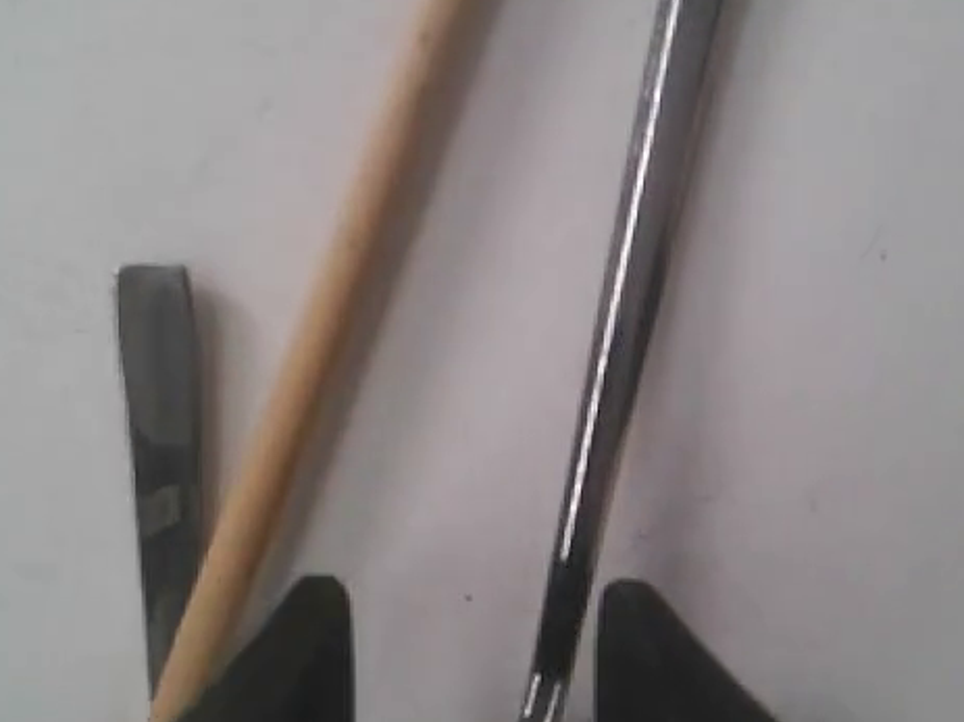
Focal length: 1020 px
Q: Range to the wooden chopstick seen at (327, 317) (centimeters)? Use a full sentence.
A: The camera sees the wooden chopstick seen at (327, 317) at a depth of 13.9 cm.
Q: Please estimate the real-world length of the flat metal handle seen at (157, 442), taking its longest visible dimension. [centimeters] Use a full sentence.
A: Taking its longest dimension, the flat metal handle seen at (157, 442) measures about 5.0 cm.
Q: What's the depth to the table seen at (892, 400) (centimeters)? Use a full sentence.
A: Seen from the camera, the table seen at (892, 400) lies at a depth of 13.6 cm.
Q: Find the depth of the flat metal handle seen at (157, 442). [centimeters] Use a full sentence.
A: The range from the camera to the flat metal handle seen at (157, 442) is 14.1 cm.
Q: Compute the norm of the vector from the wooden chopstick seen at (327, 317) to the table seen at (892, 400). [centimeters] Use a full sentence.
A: A straight line from the wooden chopstick seen at (327, 317) to the table seen at (892, 400) would be 7.6 cm long.
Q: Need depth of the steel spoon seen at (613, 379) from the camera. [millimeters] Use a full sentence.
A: Relative to the camera, the steel spoon seen at (613, 379) sits at a depth of 138 mm.
